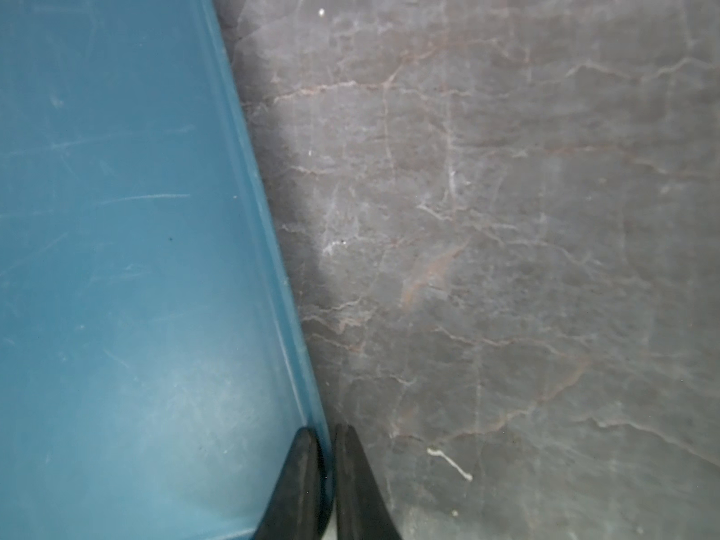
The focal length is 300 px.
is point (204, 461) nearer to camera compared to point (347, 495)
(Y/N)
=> N
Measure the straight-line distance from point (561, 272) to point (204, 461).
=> about 12.5 cm
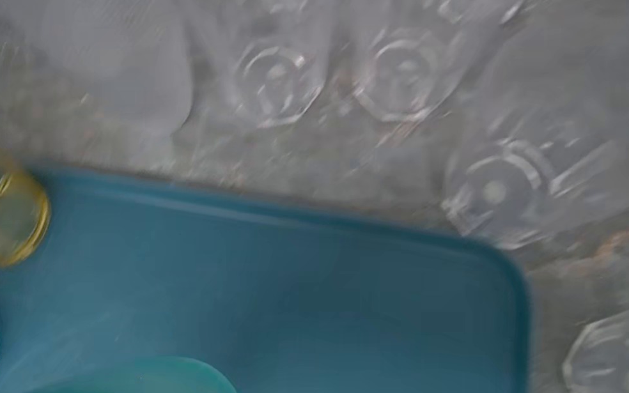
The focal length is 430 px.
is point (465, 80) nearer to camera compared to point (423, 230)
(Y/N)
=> N
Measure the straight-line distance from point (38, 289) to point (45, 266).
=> about 1.5 cm
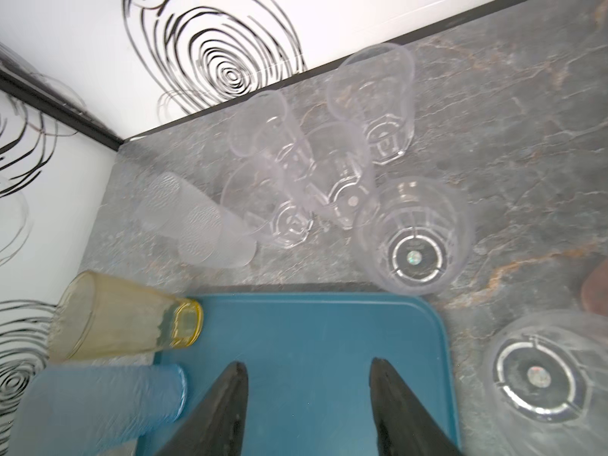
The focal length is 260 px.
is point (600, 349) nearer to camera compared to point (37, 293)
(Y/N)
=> Y
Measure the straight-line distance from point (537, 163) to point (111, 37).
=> about 65.2 cm
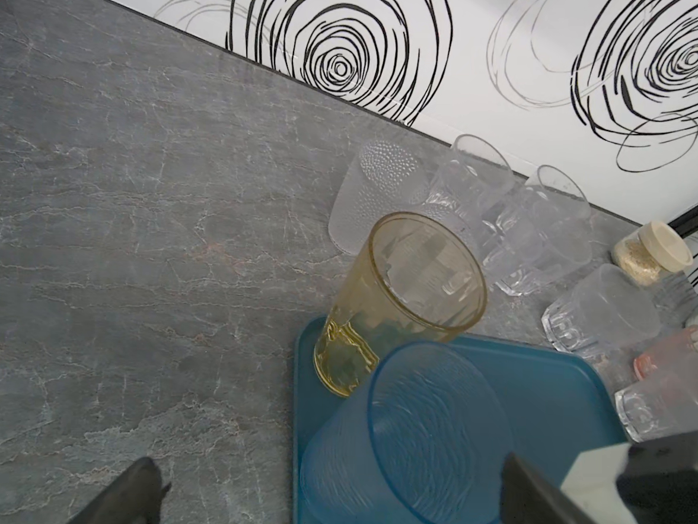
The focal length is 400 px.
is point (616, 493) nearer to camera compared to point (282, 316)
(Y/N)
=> Y
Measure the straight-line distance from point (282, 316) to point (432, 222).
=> about 15.5 cm
